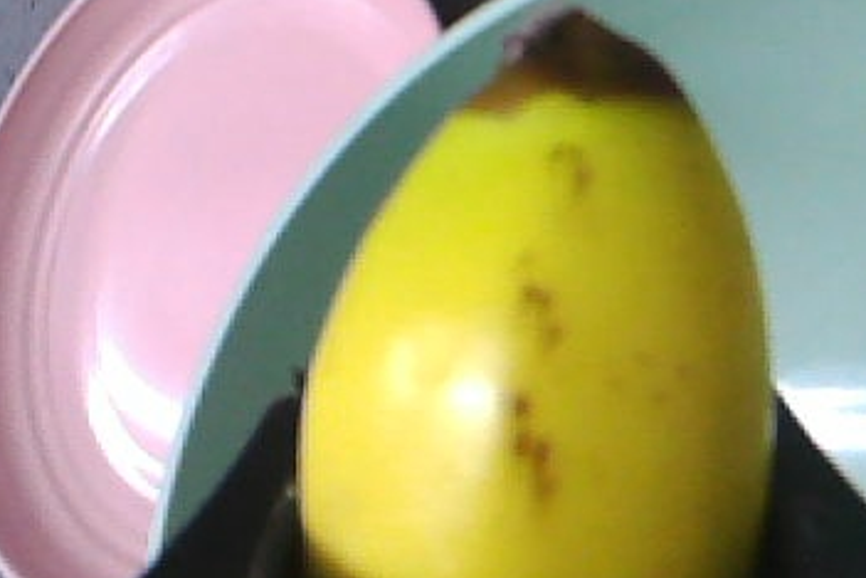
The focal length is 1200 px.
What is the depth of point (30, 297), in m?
0.38
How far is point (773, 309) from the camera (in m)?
0.24
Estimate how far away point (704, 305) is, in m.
0.08
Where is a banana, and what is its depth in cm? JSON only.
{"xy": [539, 421], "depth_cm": 7.6}
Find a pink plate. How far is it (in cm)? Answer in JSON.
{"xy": [164, 122], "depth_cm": 37.5}
